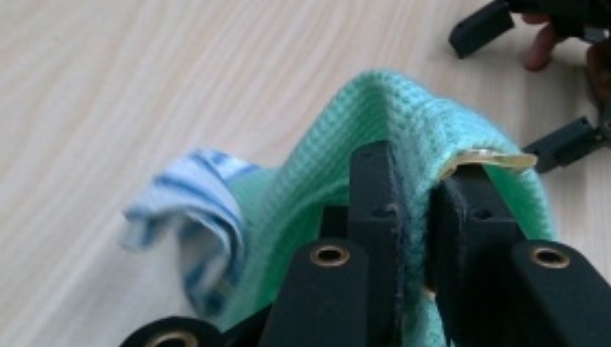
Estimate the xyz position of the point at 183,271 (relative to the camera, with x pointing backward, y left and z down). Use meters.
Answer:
(-0.197, 0.047, 0.038)

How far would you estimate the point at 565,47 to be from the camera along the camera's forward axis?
12.49 inches

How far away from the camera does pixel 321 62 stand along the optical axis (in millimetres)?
280

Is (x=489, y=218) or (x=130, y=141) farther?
(x=130, y=141)

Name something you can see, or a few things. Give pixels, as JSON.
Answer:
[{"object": "blue-and-white striped scrap", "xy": [181, 218]}]

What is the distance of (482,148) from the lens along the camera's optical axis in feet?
0.304

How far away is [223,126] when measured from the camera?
0.802ft

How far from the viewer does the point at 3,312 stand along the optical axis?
185mm

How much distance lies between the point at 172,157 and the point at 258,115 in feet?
0.156

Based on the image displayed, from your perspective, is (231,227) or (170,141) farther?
(170,141)

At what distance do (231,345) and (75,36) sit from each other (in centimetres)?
25.4

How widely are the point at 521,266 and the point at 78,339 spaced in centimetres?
16.7

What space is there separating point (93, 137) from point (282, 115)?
0.088 metres

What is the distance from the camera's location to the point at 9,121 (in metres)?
0.233

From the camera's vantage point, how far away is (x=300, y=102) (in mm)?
260

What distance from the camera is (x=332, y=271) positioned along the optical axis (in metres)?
0.068

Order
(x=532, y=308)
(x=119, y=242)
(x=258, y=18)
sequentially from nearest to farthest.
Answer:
(x=532, y=308), (x=119, y=242), (x=258, y=18)

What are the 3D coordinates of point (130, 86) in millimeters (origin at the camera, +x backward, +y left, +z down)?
(-253, 87, -44)
